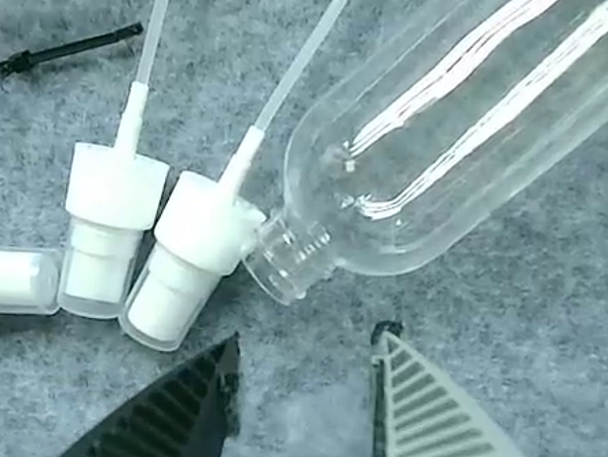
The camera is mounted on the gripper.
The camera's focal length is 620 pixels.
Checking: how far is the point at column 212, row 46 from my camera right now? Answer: approximately 0.157 m
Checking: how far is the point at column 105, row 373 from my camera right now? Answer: approximately 0.165 m
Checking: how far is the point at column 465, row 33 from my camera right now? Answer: approximately 0.150 m
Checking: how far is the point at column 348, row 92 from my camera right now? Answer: approximately 0.154 m
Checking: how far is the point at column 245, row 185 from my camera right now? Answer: approximately 0.157 m
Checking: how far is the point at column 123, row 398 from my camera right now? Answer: approximately 0.165 m
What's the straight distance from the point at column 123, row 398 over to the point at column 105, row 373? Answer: approximately 0.008 m
